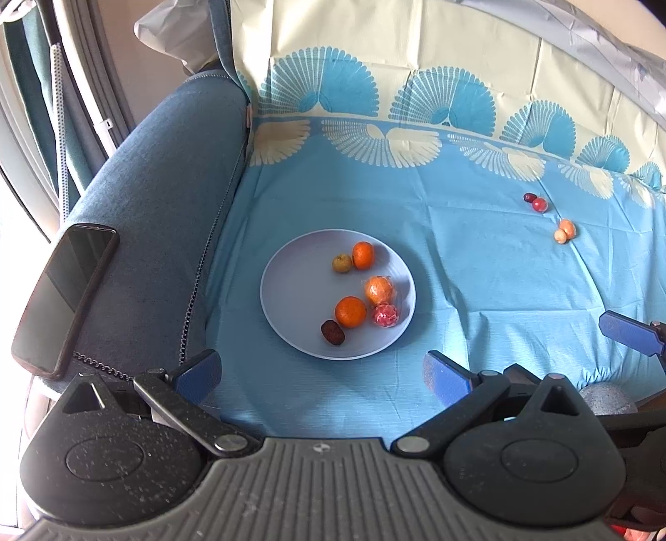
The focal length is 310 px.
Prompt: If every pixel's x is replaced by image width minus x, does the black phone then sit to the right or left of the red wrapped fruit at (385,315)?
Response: Right.

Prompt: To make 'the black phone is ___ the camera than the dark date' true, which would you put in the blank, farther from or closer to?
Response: Closer to.

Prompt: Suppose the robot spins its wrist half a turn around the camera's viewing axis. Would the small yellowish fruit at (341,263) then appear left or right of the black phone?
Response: Left.

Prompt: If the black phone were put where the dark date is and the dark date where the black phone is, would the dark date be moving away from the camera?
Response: No.

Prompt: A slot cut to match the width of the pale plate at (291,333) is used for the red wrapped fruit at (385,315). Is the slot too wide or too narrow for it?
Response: Too wide.

